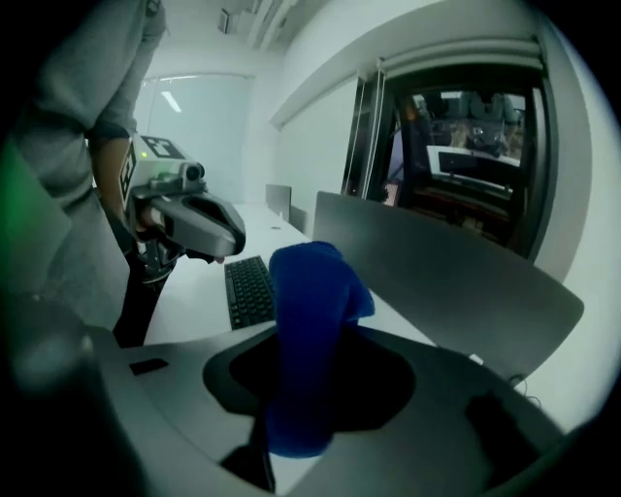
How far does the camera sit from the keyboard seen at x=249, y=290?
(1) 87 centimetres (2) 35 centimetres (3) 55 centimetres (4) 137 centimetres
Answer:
(2)
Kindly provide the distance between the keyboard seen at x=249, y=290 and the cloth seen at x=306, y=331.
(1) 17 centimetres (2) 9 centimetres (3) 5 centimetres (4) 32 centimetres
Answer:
(4)
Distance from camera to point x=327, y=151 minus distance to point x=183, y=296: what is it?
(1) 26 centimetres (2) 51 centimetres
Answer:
(2)
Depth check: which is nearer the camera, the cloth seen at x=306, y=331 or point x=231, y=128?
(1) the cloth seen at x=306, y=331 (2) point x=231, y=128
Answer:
(1)
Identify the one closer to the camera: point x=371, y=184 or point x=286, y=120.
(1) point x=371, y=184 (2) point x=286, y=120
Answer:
(1)
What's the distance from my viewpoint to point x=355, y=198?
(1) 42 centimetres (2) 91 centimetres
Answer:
(1)
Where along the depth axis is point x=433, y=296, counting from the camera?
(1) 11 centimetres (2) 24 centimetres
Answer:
(2)
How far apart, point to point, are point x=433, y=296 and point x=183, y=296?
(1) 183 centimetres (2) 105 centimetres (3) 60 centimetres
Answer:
(3)
